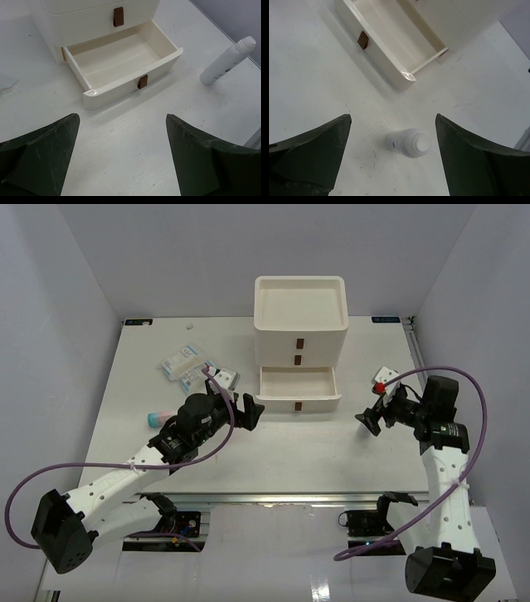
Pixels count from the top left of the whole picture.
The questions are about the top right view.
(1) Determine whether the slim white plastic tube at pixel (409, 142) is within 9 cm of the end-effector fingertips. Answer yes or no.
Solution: yes
